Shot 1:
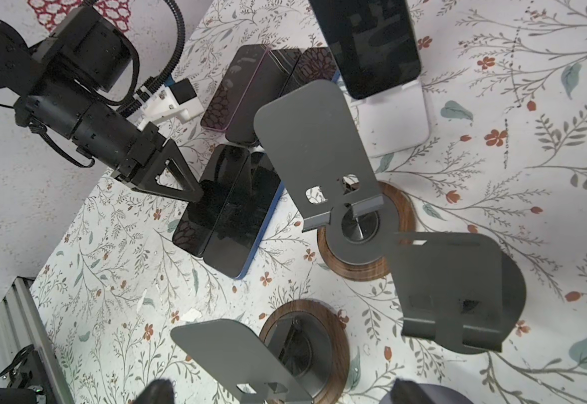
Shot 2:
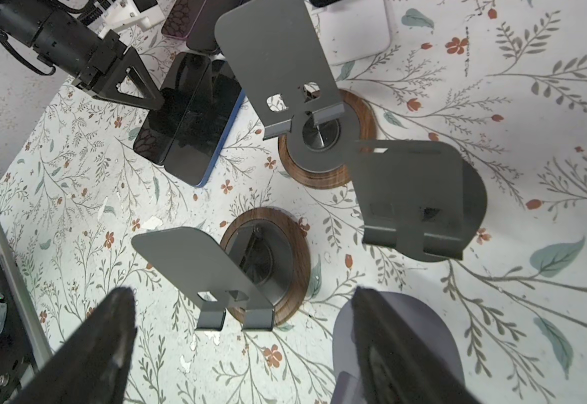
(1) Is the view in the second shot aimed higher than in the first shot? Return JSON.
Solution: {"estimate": "no"}
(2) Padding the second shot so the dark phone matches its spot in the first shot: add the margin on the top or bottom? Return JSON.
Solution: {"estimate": "top"}
